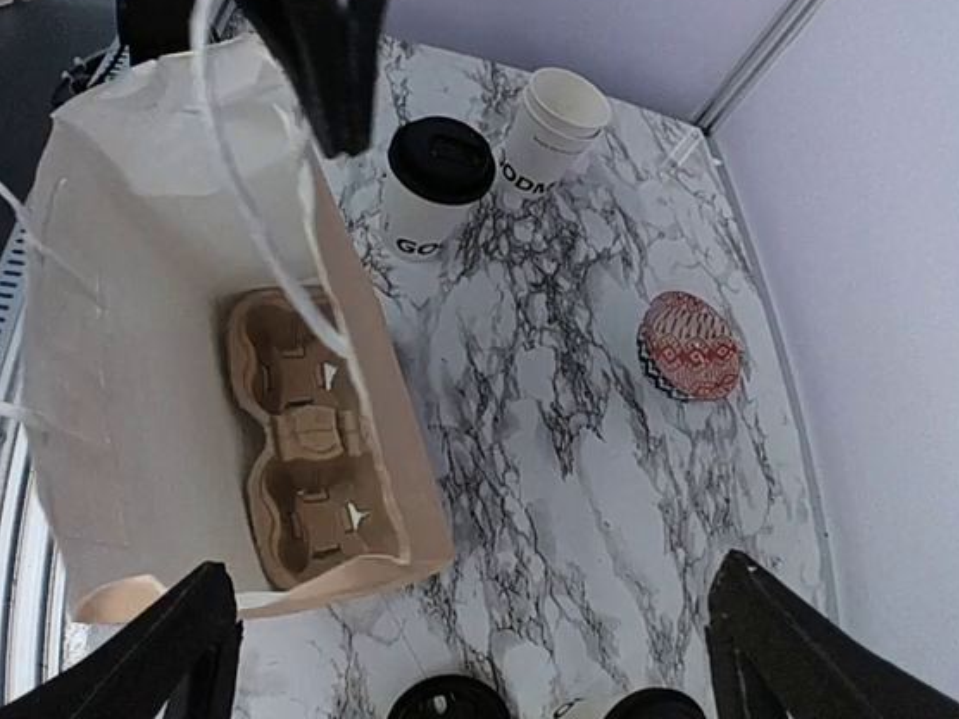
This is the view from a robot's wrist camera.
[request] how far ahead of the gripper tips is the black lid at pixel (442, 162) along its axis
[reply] 399 millimetres
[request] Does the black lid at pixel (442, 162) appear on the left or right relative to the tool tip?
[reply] left
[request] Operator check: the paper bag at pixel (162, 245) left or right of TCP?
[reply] left
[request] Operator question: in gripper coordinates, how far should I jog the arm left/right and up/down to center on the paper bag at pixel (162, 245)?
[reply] left 179 millimetres and down 22 millimetres
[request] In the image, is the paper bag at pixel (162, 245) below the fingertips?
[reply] no
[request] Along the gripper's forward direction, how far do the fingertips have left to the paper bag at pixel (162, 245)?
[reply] 239 millimetres
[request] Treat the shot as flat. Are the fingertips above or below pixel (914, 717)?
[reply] above
